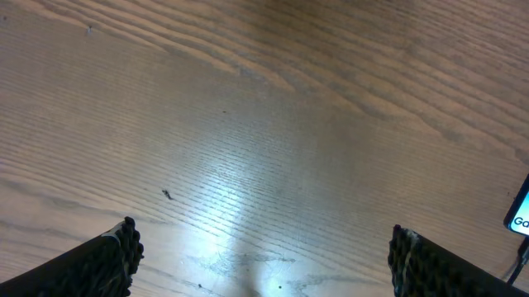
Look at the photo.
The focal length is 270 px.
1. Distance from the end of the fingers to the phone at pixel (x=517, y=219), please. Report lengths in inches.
13.3 inches from the fingertips.
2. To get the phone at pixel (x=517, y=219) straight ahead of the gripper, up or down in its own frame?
Move down.
